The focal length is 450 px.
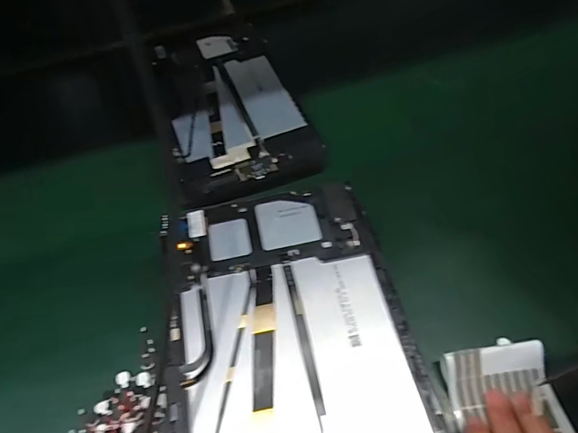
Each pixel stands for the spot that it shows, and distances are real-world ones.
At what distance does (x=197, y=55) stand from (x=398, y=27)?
0.984 feet

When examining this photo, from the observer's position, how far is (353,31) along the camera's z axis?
68.5cm

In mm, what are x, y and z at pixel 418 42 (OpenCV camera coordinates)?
(183, -248, 655)

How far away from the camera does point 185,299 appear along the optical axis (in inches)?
11.91

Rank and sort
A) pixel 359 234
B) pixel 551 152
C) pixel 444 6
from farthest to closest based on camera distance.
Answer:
pixel 444 6, pixel 551 152, pixel 359 234

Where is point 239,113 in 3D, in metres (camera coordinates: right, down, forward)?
(-0.054, -0.111, 0.477)

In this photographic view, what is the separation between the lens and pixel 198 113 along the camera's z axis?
0.49m

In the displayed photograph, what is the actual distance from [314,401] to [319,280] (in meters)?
0.08

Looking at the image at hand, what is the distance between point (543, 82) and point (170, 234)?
1.512 ft

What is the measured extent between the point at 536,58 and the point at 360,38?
0.24m

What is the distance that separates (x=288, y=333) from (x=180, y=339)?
2.74 inches

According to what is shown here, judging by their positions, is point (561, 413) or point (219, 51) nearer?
point (561, 413)

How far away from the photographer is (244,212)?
0.34 m

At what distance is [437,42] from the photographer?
0.64 m

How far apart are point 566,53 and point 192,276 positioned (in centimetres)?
47.0

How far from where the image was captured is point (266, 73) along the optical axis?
1.702 feet

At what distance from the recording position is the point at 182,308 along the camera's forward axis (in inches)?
11.77

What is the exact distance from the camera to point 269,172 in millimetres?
435

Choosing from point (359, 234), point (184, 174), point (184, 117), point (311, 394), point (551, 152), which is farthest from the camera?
point (551, 152)

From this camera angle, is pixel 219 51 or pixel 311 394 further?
pixel 219 51

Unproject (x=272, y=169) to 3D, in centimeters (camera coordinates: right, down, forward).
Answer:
(-1.7, -4.6, 43.6)

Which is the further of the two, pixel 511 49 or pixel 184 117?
pixel 511 49

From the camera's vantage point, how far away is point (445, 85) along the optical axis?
0.64m
